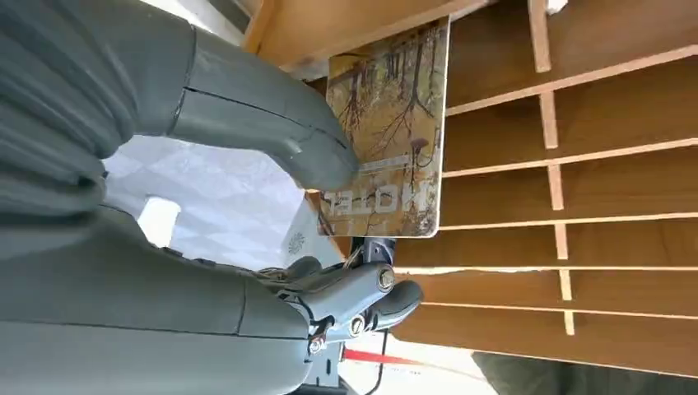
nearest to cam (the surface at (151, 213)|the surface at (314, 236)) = surface at (314, 236)
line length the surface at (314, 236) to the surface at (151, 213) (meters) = 1.86
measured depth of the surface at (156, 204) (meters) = 2.67
